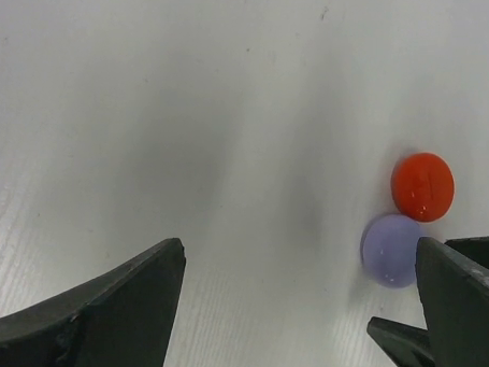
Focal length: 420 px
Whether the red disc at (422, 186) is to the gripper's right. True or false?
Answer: True.
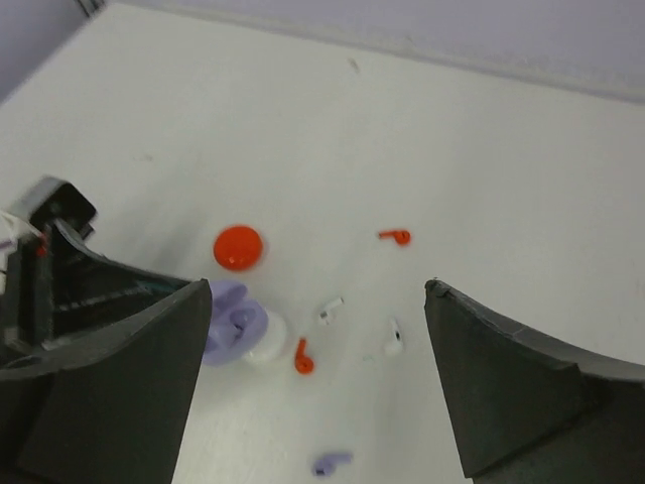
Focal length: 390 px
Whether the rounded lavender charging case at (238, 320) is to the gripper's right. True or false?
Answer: False.
